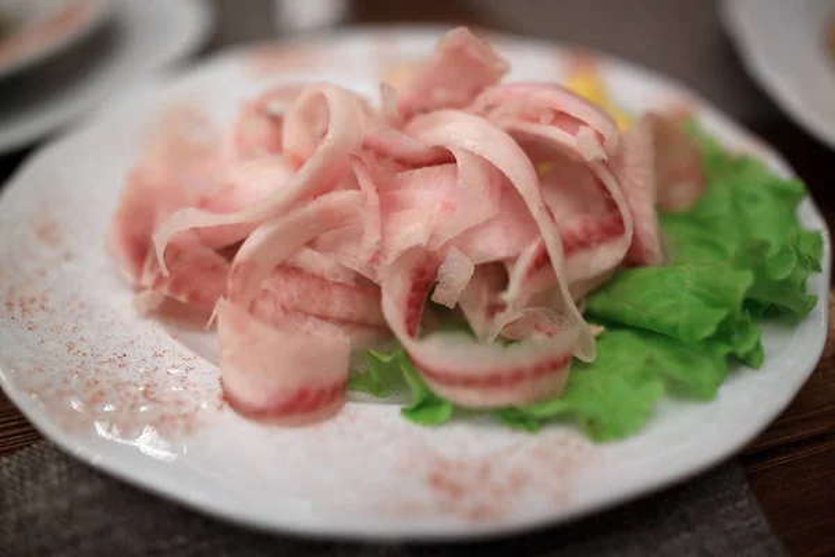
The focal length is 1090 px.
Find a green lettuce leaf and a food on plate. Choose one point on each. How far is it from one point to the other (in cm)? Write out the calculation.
Green lettuce leaf: pixel (667, 311), depth ≈ 27.7 cm
Food on plate: pixel (464, 245), depth ≈ 27.5 cm
Difference in the image plane ≈ 5.4 cm
Depth difference = 27.7 - 27.5 = 0.2 cm
Straight-line distance = √(difference in the image plane² + depth difference²) = √(5.4² + 0.2²) = 5.4 cm
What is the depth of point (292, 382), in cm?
25.9
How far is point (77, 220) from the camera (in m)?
0.328
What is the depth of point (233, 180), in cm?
29.7
